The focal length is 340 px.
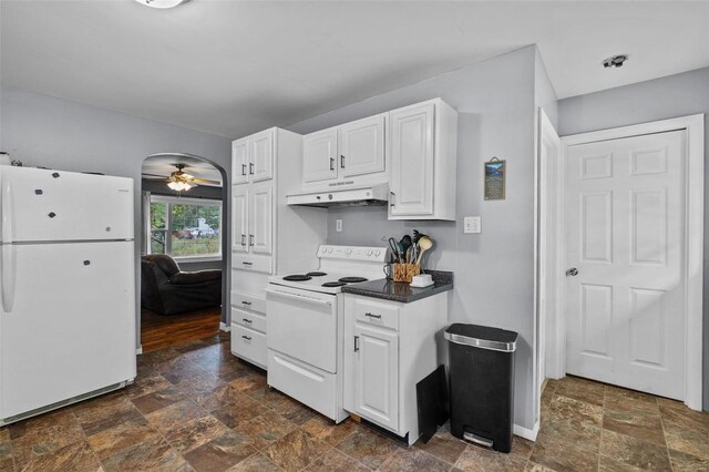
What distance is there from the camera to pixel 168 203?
24.6 feet

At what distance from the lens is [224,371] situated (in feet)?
10.1

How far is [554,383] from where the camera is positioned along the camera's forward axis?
9.28 ft

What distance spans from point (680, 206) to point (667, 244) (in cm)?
29

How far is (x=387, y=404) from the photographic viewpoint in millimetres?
2014

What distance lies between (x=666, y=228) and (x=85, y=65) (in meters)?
4.44

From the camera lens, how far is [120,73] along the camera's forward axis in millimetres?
2561

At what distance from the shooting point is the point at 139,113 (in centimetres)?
343

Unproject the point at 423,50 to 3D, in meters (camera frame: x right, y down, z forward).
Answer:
(0.45, -1.21, 2.21)

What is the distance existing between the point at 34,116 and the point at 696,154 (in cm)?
517

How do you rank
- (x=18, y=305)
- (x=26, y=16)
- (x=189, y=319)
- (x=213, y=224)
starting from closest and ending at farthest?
(x=26, y=16) → (x=18, y=305) → (x=189, y=319) → (x=213, y=224)

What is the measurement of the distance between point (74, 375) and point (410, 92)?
10.7ft

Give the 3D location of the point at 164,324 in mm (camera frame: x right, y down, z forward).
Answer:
(-2609, 1209, 4652)

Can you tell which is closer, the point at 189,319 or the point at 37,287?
the point at 37,287

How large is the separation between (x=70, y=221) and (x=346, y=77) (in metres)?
2.26

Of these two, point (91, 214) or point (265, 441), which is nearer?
point (265, 441)

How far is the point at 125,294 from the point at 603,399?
379 centimetres

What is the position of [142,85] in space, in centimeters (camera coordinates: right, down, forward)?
(-174, -123, 277)

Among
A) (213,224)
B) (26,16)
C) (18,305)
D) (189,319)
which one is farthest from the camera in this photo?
(213,224)

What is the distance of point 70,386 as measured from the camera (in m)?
2.42

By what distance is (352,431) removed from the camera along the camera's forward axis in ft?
7.12

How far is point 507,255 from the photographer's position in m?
2.19
